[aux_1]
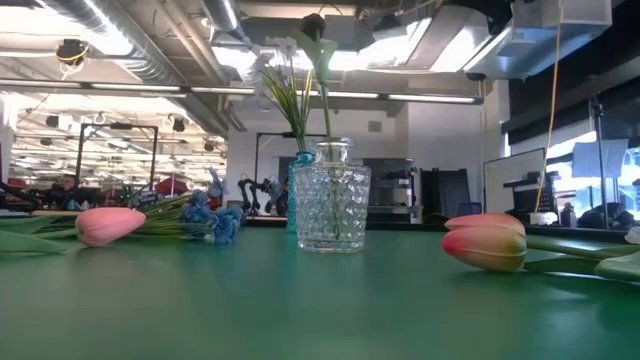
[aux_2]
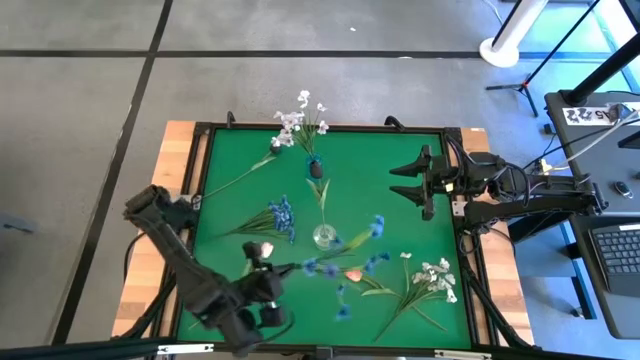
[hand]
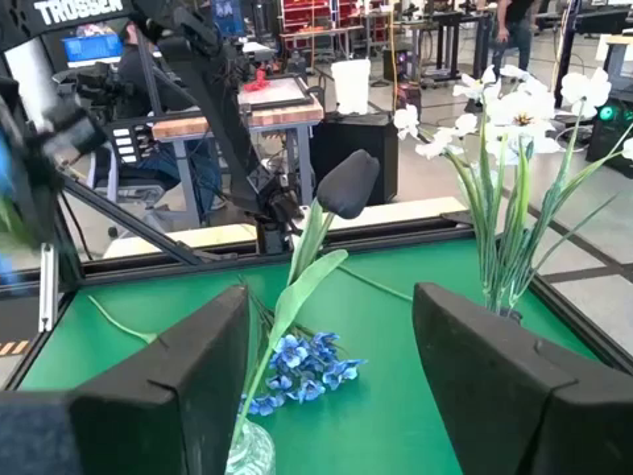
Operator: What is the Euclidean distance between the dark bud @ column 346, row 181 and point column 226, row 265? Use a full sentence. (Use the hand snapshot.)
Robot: Taking depth into account, the dark bud @ column 346, row 181 and point column 226, row 265 are 54.5 cm apart.
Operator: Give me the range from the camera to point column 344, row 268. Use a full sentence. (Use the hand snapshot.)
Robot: Point column 344, row 268 sits 75.6 cm from the camera.
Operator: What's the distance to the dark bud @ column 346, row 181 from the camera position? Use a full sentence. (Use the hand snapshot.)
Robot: The picture puts the dark bud @ column 346, row 181 at a depth of 28.4 cm.
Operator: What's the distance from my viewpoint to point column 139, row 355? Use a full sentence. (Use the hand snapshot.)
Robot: The range from the camera to point column 139, row 355 is 6.7 cm.
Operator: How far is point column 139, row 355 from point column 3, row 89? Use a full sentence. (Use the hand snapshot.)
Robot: distance from point column 139, row 355 to point column 3, row 89 is roughly 41.7 cm
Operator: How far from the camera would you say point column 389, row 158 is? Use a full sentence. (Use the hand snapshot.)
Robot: The camera is separated from point column 389, row 158 by 290.2 cm.
